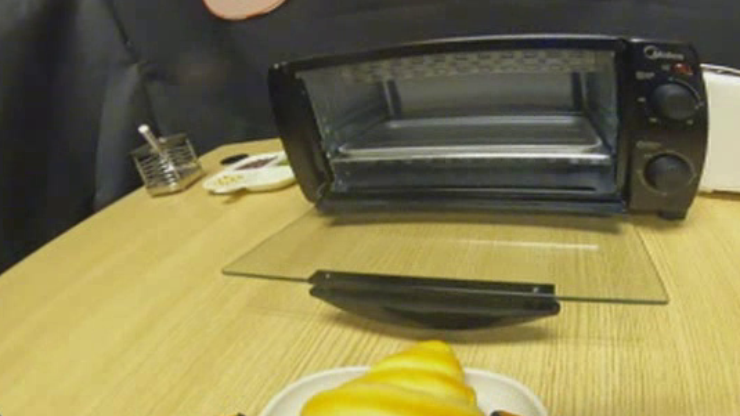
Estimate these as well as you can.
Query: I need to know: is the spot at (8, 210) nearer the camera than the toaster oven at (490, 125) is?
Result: nope
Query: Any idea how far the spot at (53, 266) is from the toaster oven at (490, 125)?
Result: 59.2cm
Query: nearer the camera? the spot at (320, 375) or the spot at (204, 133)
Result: the spot at (320, 375)
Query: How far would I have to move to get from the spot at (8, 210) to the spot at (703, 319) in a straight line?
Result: 118.3cm
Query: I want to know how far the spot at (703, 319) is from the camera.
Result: 22.2cm
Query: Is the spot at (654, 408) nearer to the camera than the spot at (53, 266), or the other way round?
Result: the spot at (654, 408)
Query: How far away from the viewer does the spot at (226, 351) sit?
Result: 28.7cm
